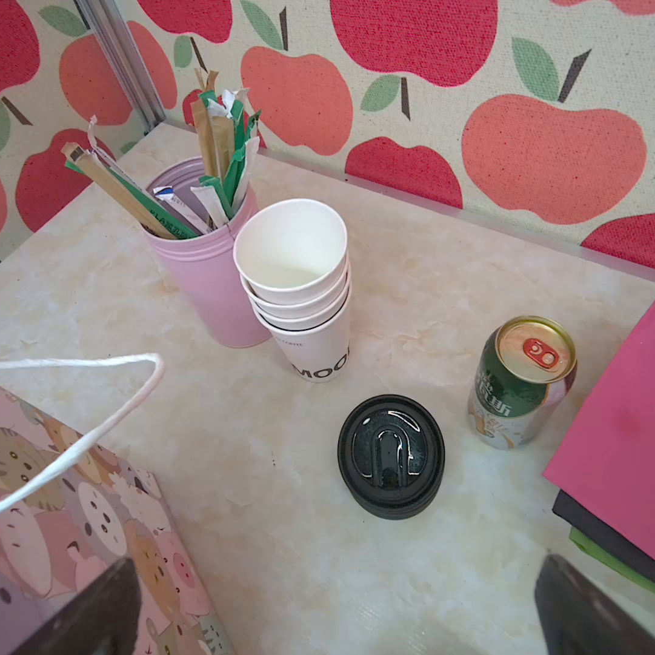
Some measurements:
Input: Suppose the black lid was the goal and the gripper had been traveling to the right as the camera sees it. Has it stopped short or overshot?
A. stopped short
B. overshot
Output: A
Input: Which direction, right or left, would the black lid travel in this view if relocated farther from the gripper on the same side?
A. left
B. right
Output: B
